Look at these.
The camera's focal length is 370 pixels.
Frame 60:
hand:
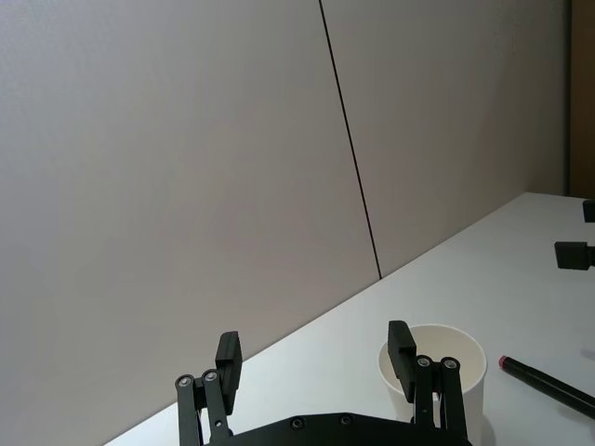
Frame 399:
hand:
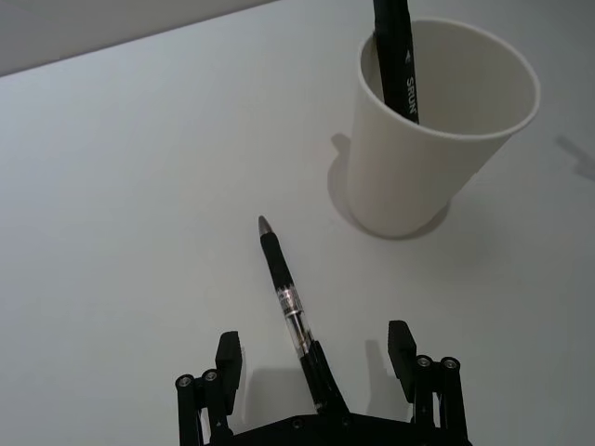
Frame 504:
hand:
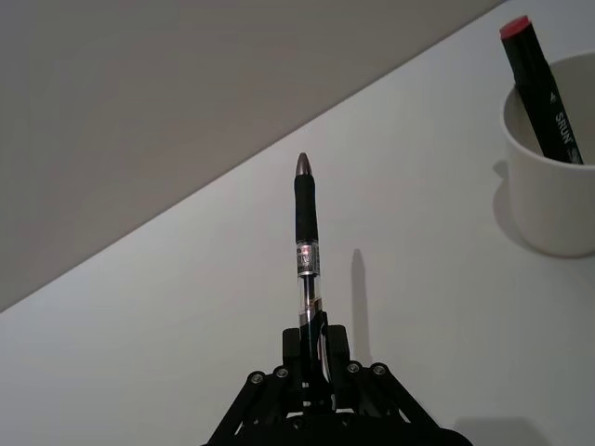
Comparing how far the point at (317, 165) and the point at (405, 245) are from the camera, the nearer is the point at (405, 245).
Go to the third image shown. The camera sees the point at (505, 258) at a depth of 27.1 cm.
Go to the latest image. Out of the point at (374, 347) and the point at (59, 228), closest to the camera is the point at (374, 347).
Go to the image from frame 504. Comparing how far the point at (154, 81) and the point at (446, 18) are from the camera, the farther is the point at (446, 18).
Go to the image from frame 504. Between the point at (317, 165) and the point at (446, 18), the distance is 24.2 cm.
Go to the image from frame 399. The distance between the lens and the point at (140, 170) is 27.1 cm.
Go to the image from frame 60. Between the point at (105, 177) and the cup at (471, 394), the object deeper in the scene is the point at (105, 177).
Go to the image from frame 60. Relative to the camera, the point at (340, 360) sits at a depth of 48.2 cm.
